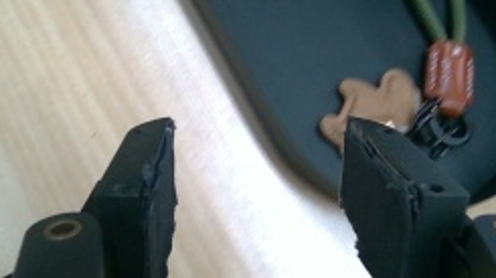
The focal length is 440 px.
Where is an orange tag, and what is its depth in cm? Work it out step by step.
Location: (450, 55)
Edge pixels: (426, 78), (472, 78)
Apparent size = 472 − 426 = 46 px
True size ≈ 2.5 cm
Distance from the camera = focal length × true size / apparent size = 440 × 2.5 / 46 = 23.9 cm
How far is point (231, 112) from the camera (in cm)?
23.8
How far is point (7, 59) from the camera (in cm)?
24.1
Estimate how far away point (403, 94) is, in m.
0.243
